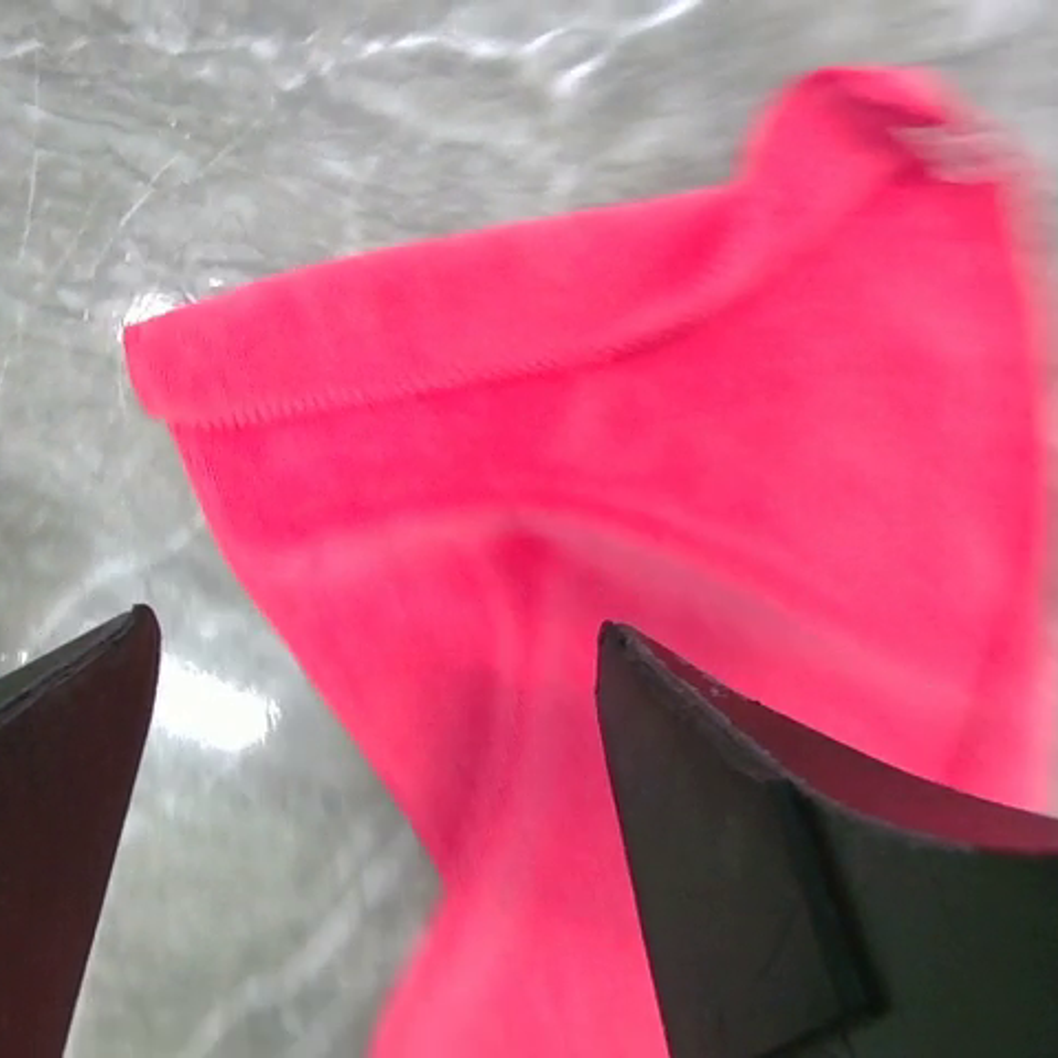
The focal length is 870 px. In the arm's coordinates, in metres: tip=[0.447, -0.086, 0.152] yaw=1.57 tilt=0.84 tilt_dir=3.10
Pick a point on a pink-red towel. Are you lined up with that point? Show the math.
Pink-red towel: at (655, 441)
Spot straight below the gripper: (375, 568)
Error right in the image ≈ 0.092 m
Error up in the image ≈ 0.042 m
Image right, in the arm's axes = (cos(yaw), sin(yaw)) = (cos(1.57), sin(1.57)) = (0.001, 1.000)
Image up, in the arm's axes = (-sin(yaw), cos(yaw)) = (-1.000, 0.001)
Move = error right × image right + error up × image up = 0.092 × (0.001, 1.000) + 0.042 × (-1.000, 0.001) = (-0.042, 0.092) m
Target = tip + move = (0.447, -0.086) + (-0.042, 0.092) = (0.405, 0.006) m
Length of the move = √((-0.042)² + 0.092²) = 0.101 m
Lined up (within 0.02 m)? 0.101 ≥ 0.02, so no
